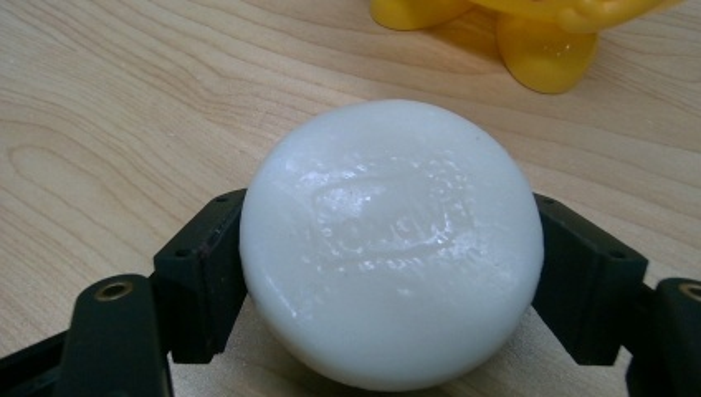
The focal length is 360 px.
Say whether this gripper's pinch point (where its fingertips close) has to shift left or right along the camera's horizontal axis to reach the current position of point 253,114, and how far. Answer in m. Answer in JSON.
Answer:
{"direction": "left", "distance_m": 0.043}

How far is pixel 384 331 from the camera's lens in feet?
0.21

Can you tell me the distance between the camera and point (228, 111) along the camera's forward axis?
0.13 metres

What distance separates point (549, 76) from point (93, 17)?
18.6cm

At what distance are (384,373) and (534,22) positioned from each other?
121 mm

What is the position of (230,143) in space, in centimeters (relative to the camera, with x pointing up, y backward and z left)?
(1.9, -12.4, 4.1)

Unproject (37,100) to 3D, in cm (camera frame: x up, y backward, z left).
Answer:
(3.7, -13.4, 11.8)

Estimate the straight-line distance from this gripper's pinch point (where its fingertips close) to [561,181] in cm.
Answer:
6.1

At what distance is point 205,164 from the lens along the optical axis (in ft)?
0.40

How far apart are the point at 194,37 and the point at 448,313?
144 mm

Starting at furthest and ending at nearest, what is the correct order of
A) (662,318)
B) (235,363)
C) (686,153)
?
(686,153), (235,363), (662,318)

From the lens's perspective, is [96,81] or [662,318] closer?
[662,318]

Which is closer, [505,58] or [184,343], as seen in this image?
[184,343]

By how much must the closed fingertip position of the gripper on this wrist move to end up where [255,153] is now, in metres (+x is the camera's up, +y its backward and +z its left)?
(0.022, -0.010, 0.041)

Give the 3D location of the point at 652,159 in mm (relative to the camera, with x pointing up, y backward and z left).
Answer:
(13, -119, -101)

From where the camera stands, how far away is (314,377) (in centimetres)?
9.4

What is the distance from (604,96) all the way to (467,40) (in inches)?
2.14

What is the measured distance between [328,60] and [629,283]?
0.12 metres

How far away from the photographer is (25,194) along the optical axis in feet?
0.39

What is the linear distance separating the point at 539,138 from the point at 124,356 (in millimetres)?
129

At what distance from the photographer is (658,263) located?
0.10 meters

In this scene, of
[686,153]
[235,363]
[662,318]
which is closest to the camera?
[662,318]

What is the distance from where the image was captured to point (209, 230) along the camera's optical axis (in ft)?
0.24

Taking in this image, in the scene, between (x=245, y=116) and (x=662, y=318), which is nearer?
(x=662, y=318)

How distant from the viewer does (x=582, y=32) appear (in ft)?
0.34

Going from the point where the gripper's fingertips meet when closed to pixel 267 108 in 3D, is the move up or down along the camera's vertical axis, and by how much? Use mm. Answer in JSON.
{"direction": "up", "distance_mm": 39}

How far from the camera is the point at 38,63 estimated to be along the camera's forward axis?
142 millimetres
